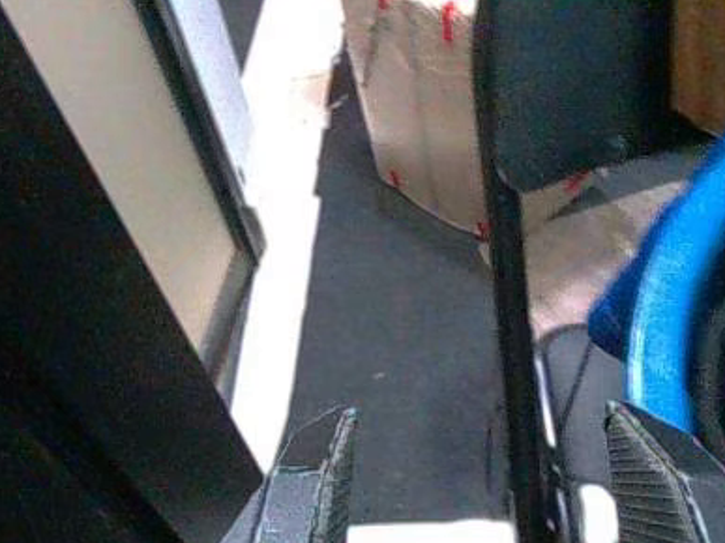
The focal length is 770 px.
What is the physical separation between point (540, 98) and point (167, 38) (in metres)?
0.69

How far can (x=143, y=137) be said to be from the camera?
2.977 feet

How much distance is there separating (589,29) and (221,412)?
0.884 feet

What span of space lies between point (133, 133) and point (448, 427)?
19.81 inches

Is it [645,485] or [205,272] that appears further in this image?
[205,272]

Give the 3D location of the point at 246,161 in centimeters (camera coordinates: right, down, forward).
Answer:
(-17.0, -16.1, 115.8)

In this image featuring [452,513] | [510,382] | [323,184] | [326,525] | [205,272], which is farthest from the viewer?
[323,184]

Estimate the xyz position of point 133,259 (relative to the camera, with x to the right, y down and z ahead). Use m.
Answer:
(-0.095, -0.005, 0.324)

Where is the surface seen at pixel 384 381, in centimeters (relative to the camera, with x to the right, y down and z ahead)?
(3.0, 14.1, 97.7)

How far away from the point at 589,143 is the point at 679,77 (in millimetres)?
53

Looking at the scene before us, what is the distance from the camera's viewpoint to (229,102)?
1.12 metres

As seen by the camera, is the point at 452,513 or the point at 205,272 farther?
the point at 205,272

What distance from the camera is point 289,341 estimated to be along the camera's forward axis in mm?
1040

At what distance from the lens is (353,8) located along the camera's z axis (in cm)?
103.0

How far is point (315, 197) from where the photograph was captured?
1234mm

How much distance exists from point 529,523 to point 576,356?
12.5 cm

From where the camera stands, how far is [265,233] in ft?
3.90

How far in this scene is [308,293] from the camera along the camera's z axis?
1.10m

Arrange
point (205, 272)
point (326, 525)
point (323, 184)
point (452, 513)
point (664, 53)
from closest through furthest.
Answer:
point (326, 525) → point (664, 53) → point (452, 513) → point (205, 272) → point (323, 184)

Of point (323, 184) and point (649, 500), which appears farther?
point (323, 184)

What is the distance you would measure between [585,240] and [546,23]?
2.405 ft

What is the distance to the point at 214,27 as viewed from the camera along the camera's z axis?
3.578 ft

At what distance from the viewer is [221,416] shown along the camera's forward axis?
41.1cm
